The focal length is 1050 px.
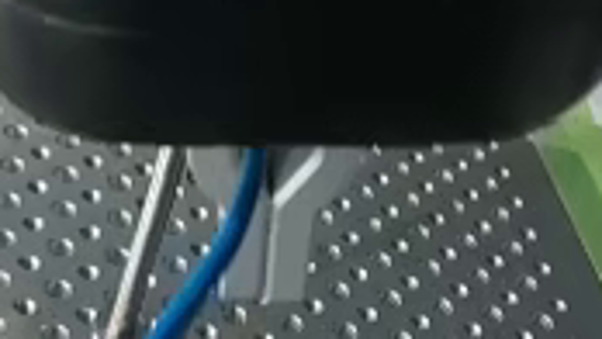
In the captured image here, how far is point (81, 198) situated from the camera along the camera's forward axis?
0.372 metres

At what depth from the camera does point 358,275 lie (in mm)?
391

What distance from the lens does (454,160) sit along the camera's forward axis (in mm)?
468

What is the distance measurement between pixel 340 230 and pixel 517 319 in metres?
0.072

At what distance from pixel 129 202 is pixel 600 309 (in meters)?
0.185

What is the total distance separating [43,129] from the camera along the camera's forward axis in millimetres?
395

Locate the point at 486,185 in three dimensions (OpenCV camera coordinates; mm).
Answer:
(78, 7, 461)

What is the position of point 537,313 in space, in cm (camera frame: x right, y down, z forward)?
(8.8, 5.4, 40.3)

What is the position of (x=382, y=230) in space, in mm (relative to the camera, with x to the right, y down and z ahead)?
(31, 24, 413)

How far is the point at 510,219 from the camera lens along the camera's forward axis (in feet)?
1.463

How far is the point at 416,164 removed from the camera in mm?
456

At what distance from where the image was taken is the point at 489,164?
475 millimetres

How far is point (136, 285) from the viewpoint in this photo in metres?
0.306

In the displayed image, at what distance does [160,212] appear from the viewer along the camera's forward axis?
29.0cm
